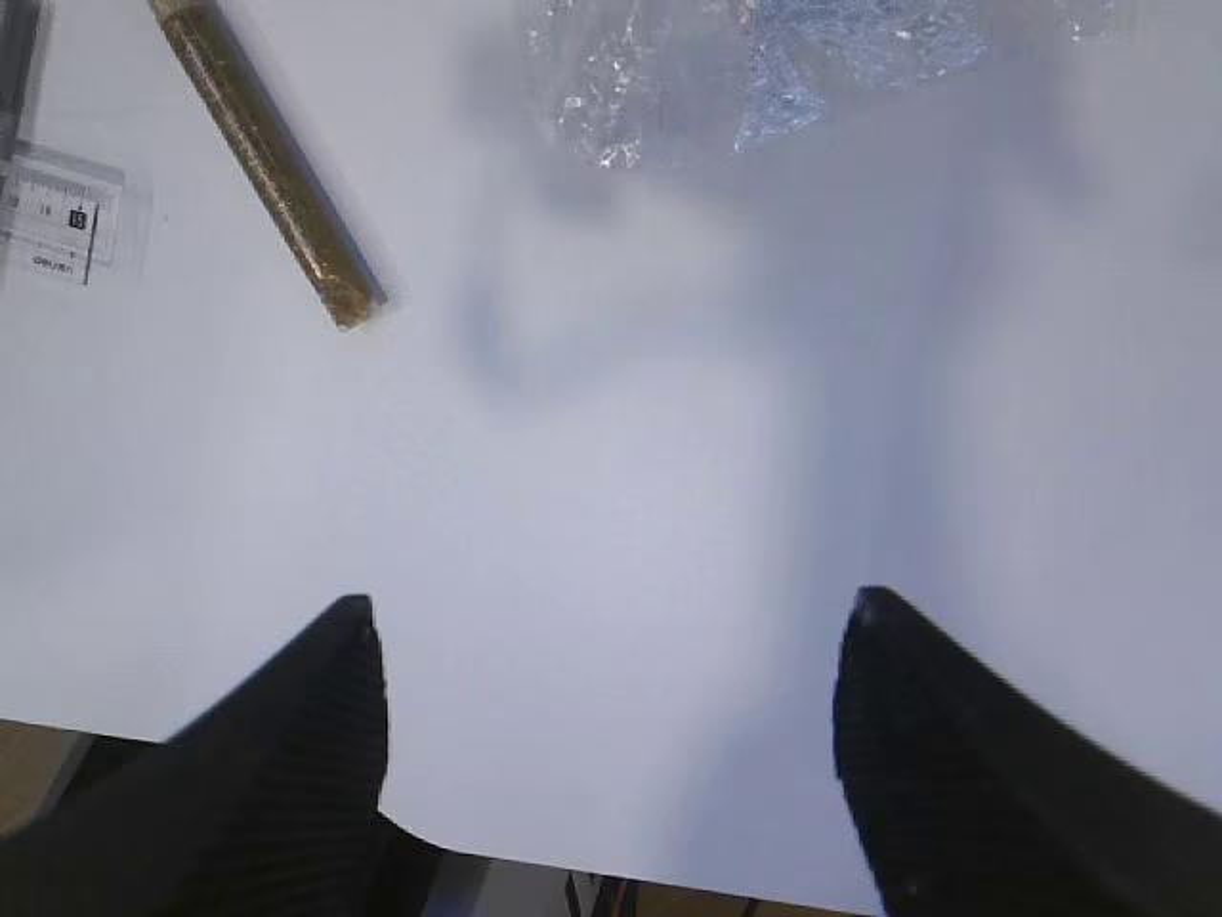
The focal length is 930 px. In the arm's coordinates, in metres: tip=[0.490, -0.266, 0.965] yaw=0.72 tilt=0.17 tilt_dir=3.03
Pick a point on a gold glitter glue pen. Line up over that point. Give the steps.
Gold glitter glue pen: at (243, 113)
Spot straight below the gripper: (658, 338)
Gap right in the image ≈ -0.120 m
Gap up in the image ≈ 0.064 m
Image right, in the arm's axes = (cos(yaw), sin(yaw)) = (cos(0.72), sin(0.72)) = (0.752, 0.659)
Image up, in the arm's axes = (-sin(yaw), cos(yaw)) = (-0.659, 0.752)
Move = gap right * image right + gap up * image up = -0.120 * (0.752, 0.659) + 0.064 * (-0.659, 0.752) = (-0.132, -0.031) m
Target = tip + move = (0.490, -0.266) + (-0.132, -0.031) = (0.358, -0.297) m
Distance to move = sqrt((-0.132)^2 + (-0.031)^2) = 0.136 m
Lined up to begin with (within 0.02 m)? 0.136 >= 0.02, so no
